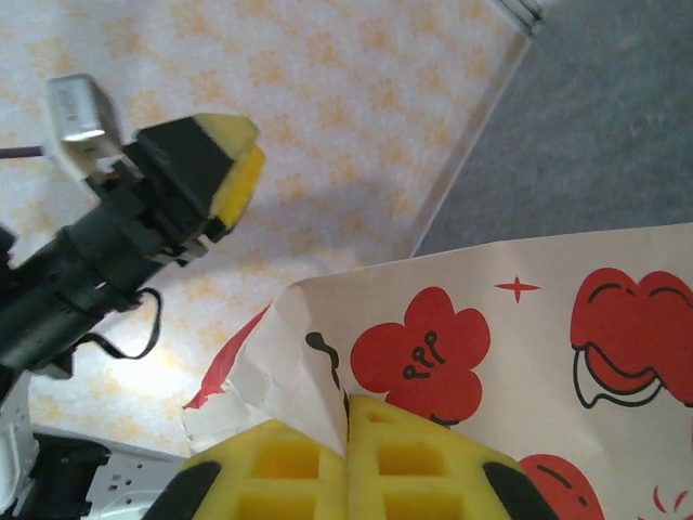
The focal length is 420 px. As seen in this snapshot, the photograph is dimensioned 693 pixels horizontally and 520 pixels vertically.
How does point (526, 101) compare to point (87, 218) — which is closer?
point (87, 218)

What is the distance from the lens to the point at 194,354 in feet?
2.369

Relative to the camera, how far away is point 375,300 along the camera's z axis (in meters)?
0.105

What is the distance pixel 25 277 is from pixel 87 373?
1.672 feet

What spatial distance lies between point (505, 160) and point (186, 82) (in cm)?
47.9

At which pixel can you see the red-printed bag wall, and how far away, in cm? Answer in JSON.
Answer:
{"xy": [487, 324], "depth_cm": 12.1}

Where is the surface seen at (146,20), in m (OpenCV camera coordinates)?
(-0.284, -0.329, 0.583)

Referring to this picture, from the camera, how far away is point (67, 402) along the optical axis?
674mm

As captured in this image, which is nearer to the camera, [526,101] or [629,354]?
[629,354]

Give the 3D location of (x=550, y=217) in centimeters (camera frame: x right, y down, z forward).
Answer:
(23.5, -4.6, 49.5)

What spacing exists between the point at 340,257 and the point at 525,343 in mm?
645

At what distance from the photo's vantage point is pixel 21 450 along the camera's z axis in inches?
14.70

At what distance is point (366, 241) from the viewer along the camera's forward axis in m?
0.775

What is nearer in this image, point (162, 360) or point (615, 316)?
point (615, 316)

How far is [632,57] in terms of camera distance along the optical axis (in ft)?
1.608

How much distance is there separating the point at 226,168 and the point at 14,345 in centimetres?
16.4

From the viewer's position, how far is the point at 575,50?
0.583 metres

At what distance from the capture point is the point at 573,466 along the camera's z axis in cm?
12.5
